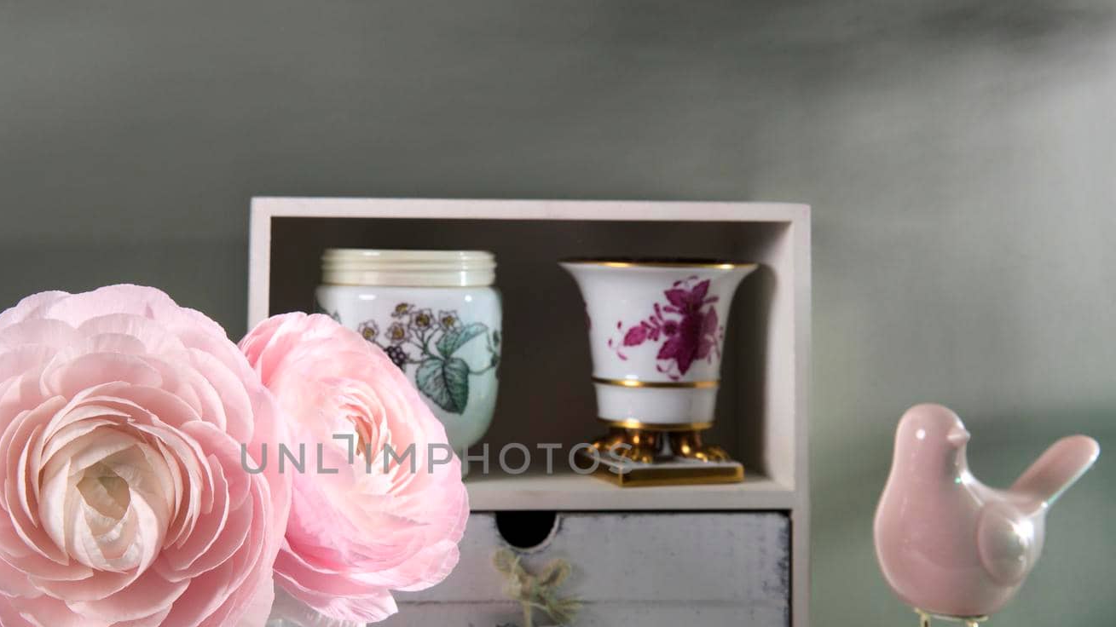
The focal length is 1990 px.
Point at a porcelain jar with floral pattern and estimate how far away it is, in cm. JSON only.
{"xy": [426, 325], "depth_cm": 70.4}
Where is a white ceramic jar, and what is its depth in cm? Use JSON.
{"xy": [656, 336], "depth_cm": 71.5}
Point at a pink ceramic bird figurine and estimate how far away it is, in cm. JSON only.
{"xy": [959, 563], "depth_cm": 70.5}
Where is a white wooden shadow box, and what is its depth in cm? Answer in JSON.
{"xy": [627, 551], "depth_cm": 71.1}
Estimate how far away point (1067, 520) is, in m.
0.800
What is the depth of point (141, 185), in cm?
76.6
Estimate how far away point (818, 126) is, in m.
0.777
